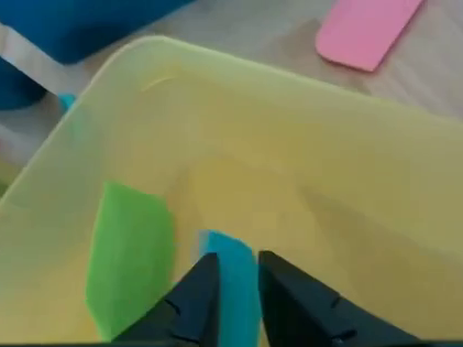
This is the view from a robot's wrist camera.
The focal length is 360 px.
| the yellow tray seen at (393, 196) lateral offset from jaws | 66 mm to the right |
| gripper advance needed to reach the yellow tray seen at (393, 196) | 37 mm |
